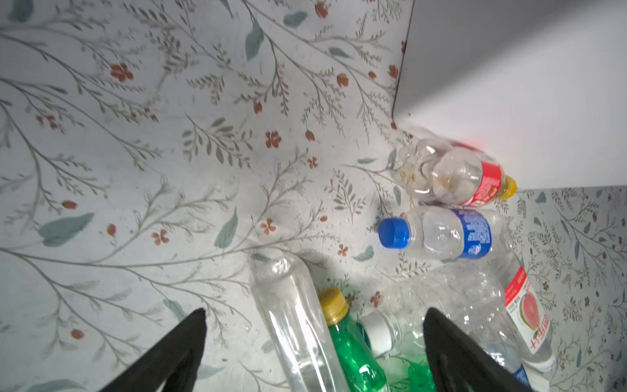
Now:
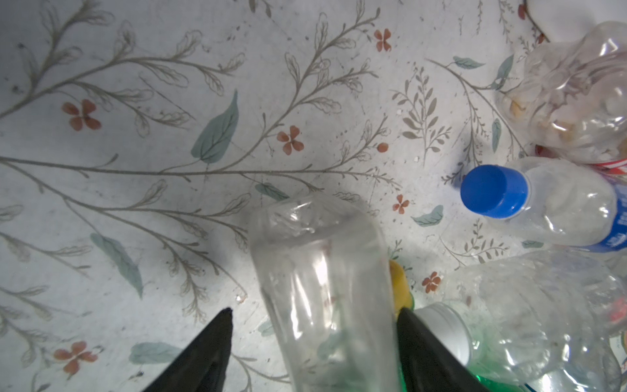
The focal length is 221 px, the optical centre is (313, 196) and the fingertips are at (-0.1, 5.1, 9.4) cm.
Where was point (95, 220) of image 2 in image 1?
[165, 291]
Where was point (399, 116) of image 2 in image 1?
[330, 199]
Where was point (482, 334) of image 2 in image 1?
[403, 326]
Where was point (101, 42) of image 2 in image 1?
[170, 201]
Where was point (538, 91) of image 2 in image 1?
[413, 167]
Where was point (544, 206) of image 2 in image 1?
[423, 236]
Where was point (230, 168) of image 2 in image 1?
[236, 248]
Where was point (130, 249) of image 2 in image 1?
[184, 305]
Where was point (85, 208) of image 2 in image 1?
[160, 285]
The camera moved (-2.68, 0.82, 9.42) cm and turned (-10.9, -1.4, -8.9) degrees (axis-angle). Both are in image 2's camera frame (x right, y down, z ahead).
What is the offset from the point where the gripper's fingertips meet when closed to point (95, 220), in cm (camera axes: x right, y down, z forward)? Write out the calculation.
Match in image 1: (165, 291)
Lens distortion: small
With the camera's turn undone = (165, 291) rotated by (10.9, 1.4, 8.9) degrees = (171, 222)
Disparity in x = 171 - 95 = 76 px
Pixels from centre = 171 - 313 = -142 px
Depth = (focal length * move right - pixels from centre * move ahead) / disparity = (221 * (-2.68) - (-142) * 9.42) / 76 = (-592.28 - (-1337.64)) / 76 = 745.36 / 76 = 9.8 cm
Right of the camera = (x - centre x) * depth / focal length = (95 - 313) * 9.8 / 221 = -9.7 cm
Down from the camera = (y - centre y) * depth / focal length = (220 - 196) * 9.8 / 221 = 1.1 cm
From the fingertips = (right, down, depth) - fingertips = (-9.7, 1.1, 9.8) - (-0.1, 5.1, 9.4) = (-9.6, -4.0, 0.4) cm
Between the fingers? no
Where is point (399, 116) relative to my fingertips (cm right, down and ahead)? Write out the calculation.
Match in image 1: (330, 199)
Lens distortion: small
With the camera's turn undone = (330, 199) rotated by (10.9, 1.4, 8.9) degrees = (338, 160)
Disparity in x = 338 - 399 = -61 px
Pixels from centre = 338 - 313 = 25 px
Depth = (focal length * move right - pixels from centre * move ahead) / disparity = (221 * (-2.68) - 25 * 9.42) / (-61) = (-592.28 - 235.5) / (-61) = -827.78 / (-61) = 13.6 cm
Right of the camera: about 5.3 cm
Down from the camera: about -4.6 cm
From the fingertips = (right, down, depth) - fingertips = (5.3, -4.6, 13.6) - (-0.1, 5.1, 9.4) = (5.4, -9.7, 4.2) cm
Between the fingers? no
